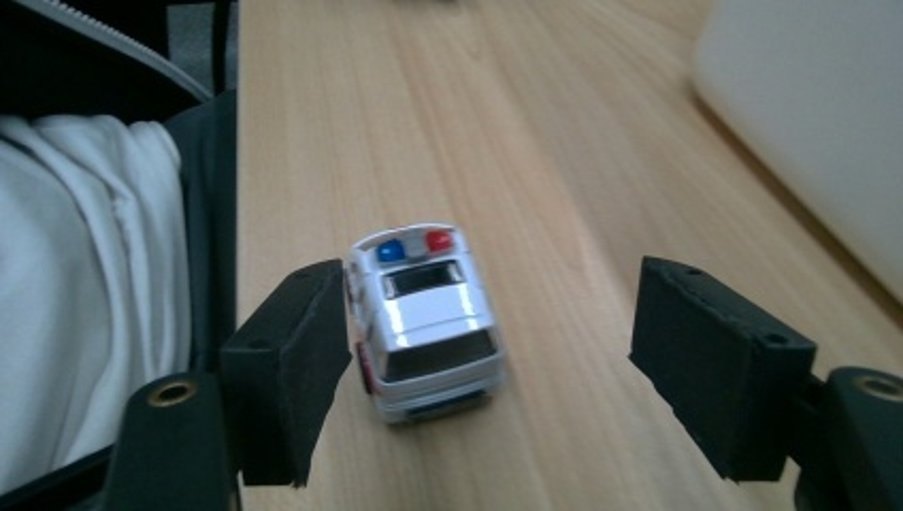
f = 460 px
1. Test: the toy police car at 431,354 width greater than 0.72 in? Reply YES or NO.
YES.
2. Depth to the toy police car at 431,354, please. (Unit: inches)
4.5 in.
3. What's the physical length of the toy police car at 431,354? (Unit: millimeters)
53 mm.
